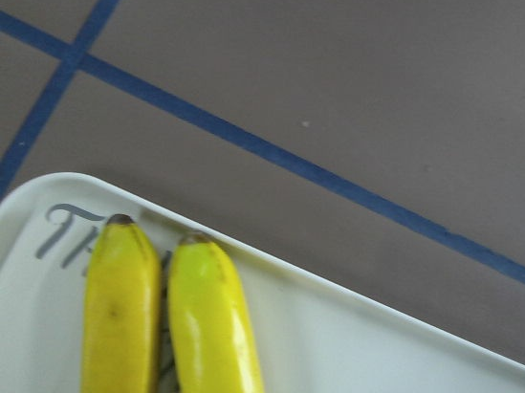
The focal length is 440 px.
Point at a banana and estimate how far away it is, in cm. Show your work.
Position in the image: (120, 357)
Edge pixels: (84, 306), (158, 310)
Span in the image = sqrt((158 - 84)^2 + (310 - 306)^2) = 74 px
Actual span: about 3.3 cm
Depth = focal length * actual span / span in the image = 440 * 3.3 / 74 = 19.6 cm
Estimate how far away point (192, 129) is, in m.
0.24
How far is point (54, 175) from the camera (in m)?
0.22
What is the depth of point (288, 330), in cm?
24.1
